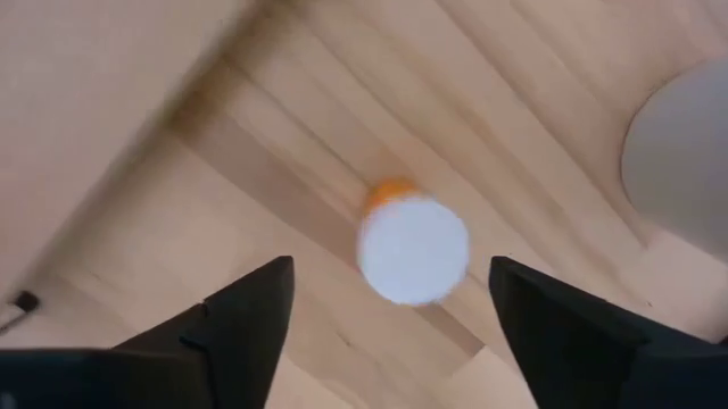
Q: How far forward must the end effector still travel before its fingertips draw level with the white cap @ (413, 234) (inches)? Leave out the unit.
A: 1.6
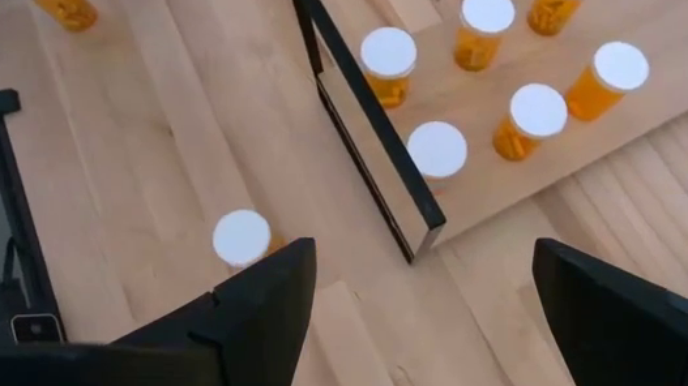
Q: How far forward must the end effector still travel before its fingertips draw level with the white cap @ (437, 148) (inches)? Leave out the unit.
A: 8.4
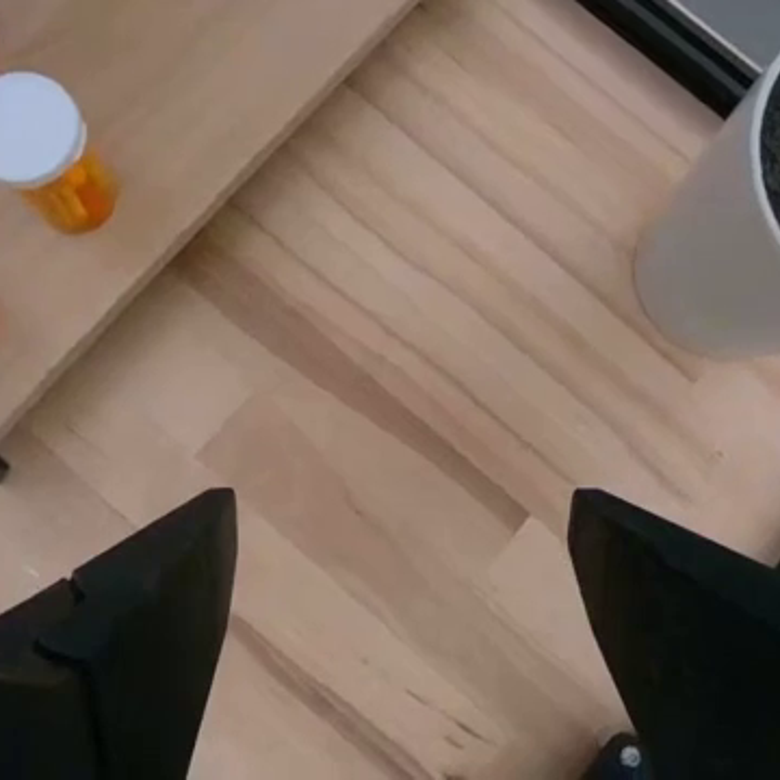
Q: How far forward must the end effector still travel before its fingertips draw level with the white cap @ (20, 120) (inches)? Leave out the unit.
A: 7.7
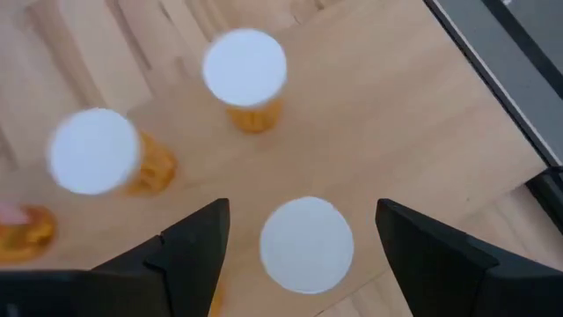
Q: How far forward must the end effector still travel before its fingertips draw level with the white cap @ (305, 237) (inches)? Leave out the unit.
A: 0.9
